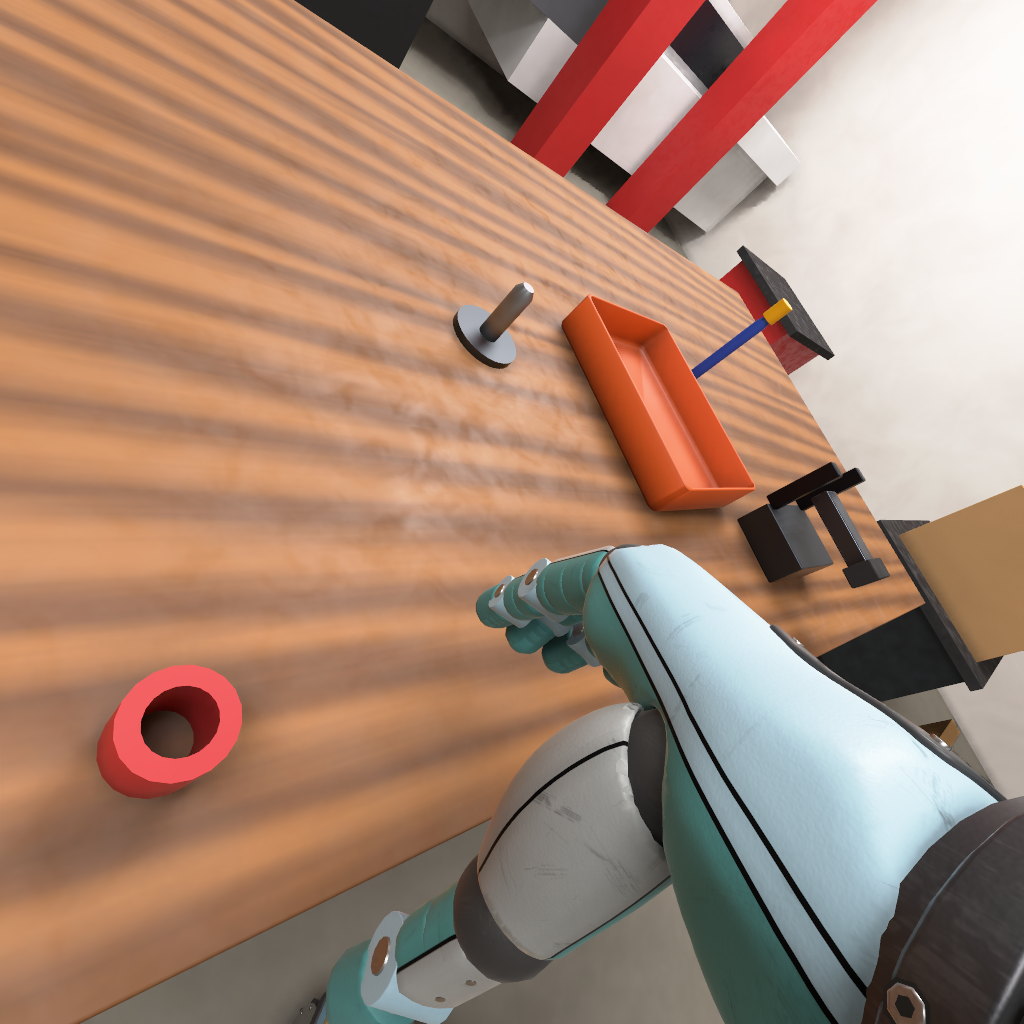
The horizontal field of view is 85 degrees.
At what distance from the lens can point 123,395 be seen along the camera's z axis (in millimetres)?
290

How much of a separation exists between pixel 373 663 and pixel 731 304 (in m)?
1.30

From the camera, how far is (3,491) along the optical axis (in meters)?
0.24

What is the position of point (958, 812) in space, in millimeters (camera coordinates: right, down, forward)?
(52, 35, 65)

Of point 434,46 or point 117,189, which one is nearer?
point 117,189

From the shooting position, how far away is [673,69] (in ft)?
11.23

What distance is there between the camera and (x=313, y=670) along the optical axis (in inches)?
11.22

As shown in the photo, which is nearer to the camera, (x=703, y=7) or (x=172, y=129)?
(x=172, y=129)

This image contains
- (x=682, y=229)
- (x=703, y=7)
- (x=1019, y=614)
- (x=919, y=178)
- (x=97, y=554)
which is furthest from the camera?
(x=682, y=229)

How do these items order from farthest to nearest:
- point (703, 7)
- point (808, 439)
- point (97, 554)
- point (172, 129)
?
point (703, 7)
point (808, 439)
point (172, 129)
point (97, 554)

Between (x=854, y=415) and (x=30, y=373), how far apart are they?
4.66 m

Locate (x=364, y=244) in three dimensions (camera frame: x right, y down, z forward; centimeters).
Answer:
(-13.0, -23.7, 49.0)

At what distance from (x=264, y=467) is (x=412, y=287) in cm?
26.1

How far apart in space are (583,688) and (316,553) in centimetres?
21.1

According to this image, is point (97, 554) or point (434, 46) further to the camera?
point (434, 46)

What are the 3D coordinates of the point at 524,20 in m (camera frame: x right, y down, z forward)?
(0.070, -2.735, 3.084)

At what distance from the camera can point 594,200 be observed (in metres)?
1.00

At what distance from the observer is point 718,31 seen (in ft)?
11.43

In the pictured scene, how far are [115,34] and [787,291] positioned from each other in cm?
414.1

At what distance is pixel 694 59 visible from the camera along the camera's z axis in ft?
11.80

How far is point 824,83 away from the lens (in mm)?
4179

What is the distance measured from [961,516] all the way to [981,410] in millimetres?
2024

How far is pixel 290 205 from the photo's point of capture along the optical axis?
45.1 cm
